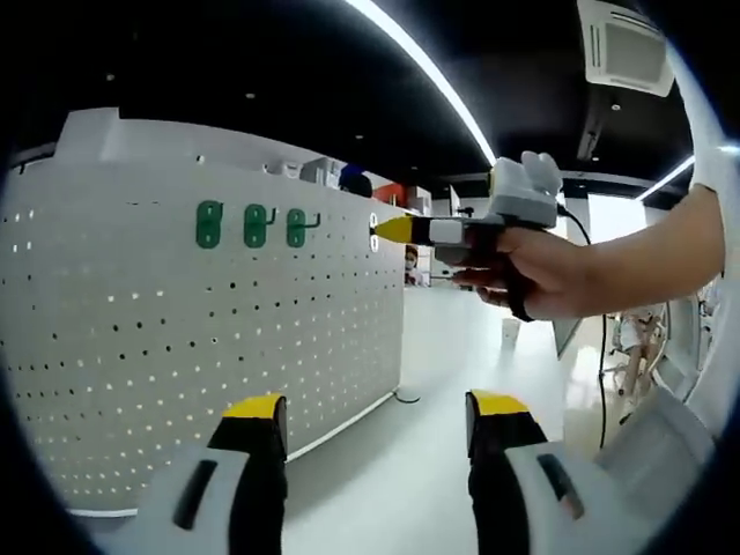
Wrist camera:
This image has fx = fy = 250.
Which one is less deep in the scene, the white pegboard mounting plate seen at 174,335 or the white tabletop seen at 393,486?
The white pegboard mounting plate.
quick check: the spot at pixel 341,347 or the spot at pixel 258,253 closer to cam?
The spot at pixel 258,253.
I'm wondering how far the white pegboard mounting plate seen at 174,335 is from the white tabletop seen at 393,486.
30.5 cm.
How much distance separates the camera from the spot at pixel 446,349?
71.2 cm.
